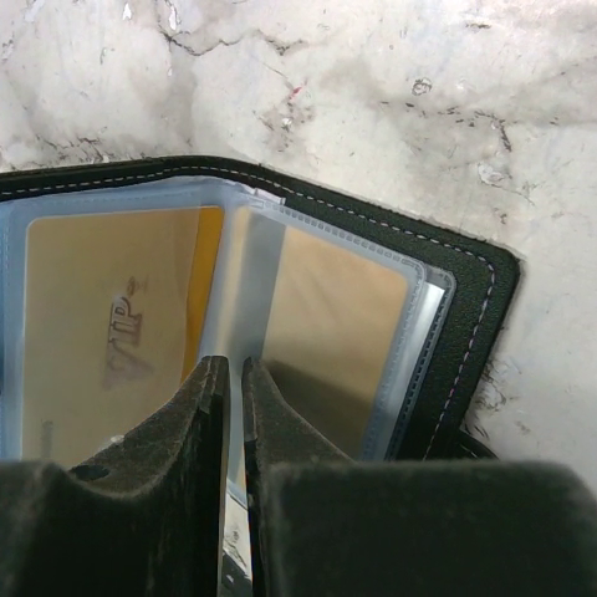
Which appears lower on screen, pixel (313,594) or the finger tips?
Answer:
In the photo, pixel (313,594) appears lower than the finger tips.
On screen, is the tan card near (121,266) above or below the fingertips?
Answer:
In the image, the tan card near (121,266) is above the fingertips.
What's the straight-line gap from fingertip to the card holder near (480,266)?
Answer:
Estimated at 70 mm.
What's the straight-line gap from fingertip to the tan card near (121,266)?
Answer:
Estimated at 42 mm.
